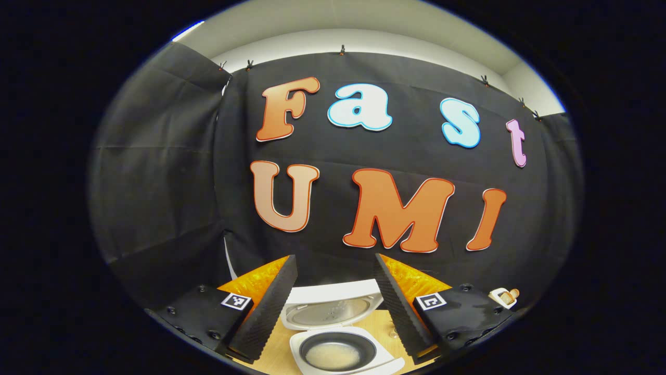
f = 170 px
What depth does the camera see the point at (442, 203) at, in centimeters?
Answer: Roughly 48.5 centimeters from the viewpoint.
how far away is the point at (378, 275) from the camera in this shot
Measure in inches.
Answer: 4.9 inches from the camera.
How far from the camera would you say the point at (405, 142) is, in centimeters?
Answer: Around 50.8 centimeters.
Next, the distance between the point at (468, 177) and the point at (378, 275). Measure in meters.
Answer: They're about 0.576 meters apart.
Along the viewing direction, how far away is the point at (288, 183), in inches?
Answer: Approximately 24.6 inches.
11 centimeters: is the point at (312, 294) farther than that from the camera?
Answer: yes
